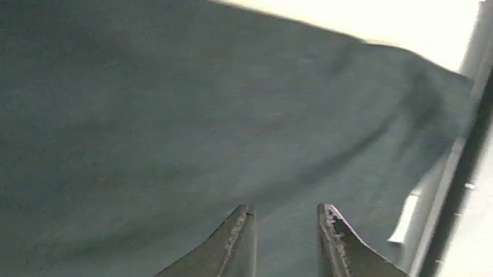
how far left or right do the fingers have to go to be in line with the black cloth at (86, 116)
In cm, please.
About 7.2 cm to the left.
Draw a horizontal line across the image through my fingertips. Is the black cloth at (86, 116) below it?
No.
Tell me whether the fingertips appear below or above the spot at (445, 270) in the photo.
The fingertips appear above the spot at (445, 270) in the photo.
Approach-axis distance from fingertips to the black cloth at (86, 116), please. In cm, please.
Around 3.8 cm forward.
